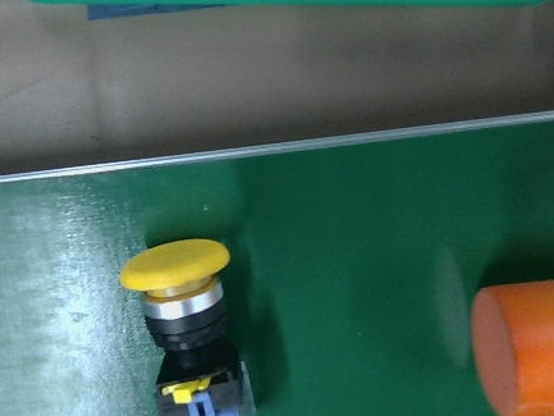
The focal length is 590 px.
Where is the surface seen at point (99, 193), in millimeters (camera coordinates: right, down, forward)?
(-66, -5, 216)

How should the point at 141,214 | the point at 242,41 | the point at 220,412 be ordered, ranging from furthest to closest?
the point at 242,41 → the point at 141,214 → the point at 220,412

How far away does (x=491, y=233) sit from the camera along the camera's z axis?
224 mm

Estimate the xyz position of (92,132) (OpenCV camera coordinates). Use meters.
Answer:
(-0.088, -0.036, 0.279)

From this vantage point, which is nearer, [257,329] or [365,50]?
[257,329]

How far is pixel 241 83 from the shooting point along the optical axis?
0.277 m

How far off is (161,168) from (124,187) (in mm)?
16

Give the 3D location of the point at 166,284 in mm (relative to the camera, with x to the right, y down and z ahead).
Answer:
(-37, 26, 198)

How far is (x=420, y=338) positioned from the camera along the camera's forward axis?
0.755 feet

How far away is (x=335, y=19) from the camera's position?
27.3cm

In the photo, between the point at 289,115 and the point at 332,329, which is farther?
the point at 289,115

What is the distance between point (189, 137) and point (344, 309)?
0.112 meters

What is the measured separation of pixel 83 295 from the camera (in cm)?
22.3

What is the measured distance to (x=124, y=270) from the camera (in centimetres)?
20.6

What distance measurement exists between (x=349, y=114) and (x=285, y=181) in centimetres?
7.8

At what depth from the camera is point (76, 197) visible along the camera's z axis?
0.217 meters

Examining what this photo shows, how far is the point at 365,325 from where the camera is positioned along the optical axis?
22.8 cm

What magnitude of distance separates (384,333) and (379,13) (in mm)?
143

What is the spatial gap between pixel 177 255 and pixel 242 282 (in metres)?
0.029

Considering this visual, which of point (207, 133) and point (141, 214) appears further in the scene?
point (207, 133)

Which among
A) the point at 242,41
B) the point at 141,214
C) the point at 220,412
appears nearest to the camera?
the point at 220,412

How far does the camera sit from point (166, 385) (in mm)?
198

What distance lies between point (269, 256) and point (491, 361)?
0.287 ft
